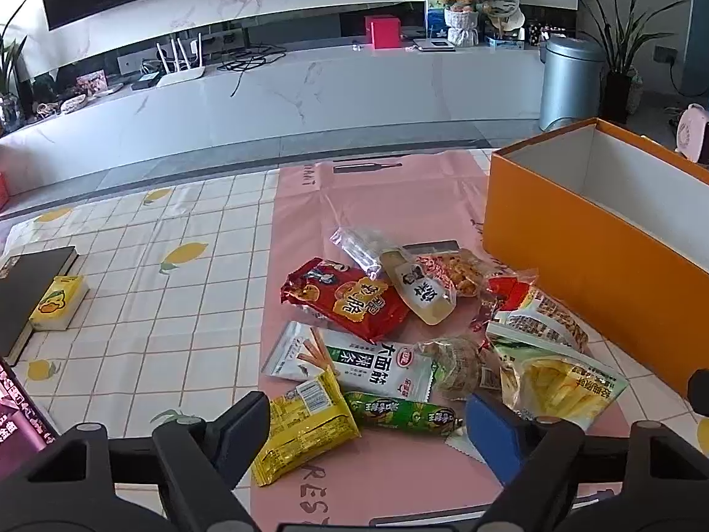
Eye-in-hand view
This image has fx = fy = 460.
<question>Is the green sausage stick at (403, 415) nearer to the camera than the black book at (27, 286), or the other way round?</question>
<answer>the green sausage stick</answer>
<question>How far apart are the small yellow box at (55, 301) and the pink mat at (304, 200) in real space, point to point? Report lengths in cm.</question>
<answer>about 32.8 cm</answer>
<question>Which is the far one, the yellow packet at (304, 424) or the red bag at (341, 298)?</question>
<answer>the red bag</answer>
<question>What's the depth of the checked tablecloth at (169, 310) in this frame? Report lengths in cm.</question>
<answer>about 43.5 cm</answer>
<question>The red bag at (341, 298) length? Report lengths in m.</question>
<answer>about 0.114 m</answer>
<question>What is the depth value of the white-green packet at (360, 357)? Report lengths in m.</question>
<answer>about 0.367 m</answer>
